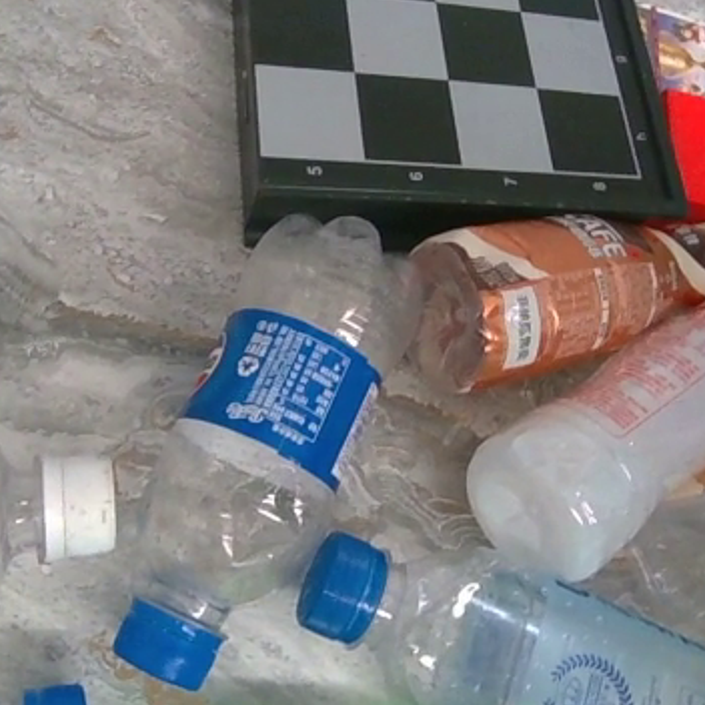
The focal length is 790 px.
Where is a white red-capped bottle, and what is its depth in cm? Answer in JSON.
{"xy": [567, 483], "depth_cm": 24.8}
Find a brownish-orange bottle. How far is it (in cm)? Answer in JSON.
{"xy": [531, 297], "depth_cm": 26.7}
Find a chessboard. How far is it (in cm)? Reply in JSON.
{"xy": [441, 61], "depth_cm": 32.1}
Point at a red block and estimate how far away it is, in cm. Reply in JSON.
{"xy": [695, 123], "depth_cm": 35.9}
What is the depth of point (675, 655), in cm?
24.4
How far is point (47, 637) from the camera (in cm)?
25.4
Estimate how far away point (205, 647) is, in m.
0.232
